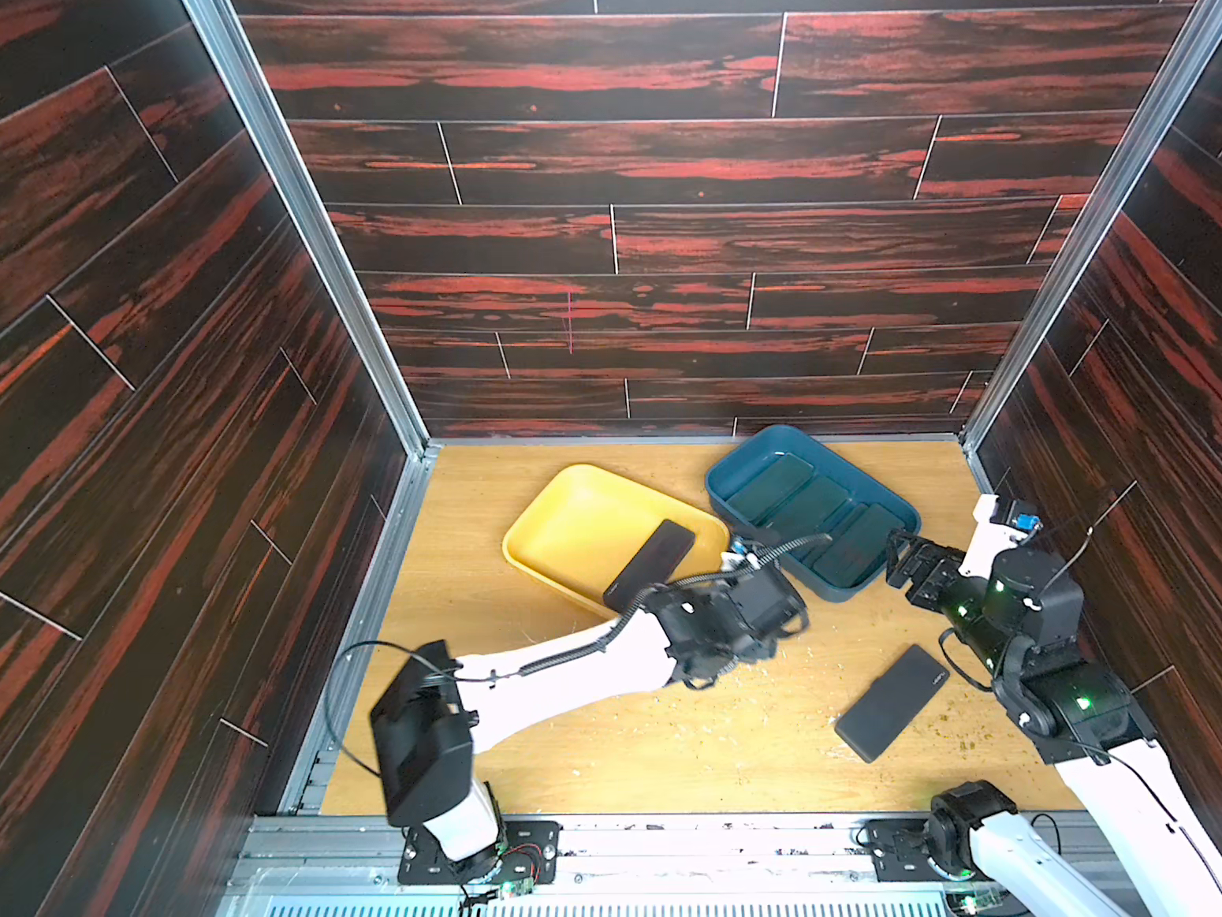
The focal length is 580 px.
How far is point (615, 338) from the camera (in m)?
1.05
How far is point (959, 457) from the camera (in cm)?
119.9
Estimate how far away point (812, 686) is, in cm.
89.5
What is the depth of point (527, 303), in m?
0.99
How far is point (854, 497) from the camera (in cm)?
110.7
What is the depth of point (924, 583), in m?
0.61
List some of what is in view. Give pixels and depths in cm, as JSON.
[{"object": "green pencil case", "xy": [872, 524], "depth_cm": 102.1}]
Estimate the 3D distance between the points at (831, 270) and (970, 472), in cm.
53.7
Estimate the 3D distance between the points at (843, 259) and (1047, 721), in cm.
74.5
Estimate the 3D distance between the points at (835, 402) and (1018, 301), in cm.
35.0
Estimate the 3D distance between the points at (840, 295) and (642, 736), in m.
0.78
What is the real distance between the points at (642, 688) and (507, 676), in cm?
13.6
